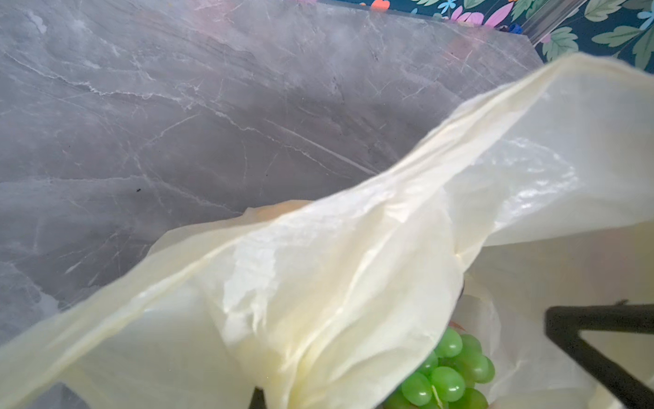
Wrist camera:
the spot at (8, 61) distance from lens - 0.22 m
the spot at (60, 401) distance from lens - 0.16 m
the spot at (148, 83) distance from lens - 0.27 m
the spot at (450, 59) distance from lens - 0.52 m
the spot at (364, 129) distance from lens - 0.37 m
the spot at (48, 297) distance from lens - 0.17 m
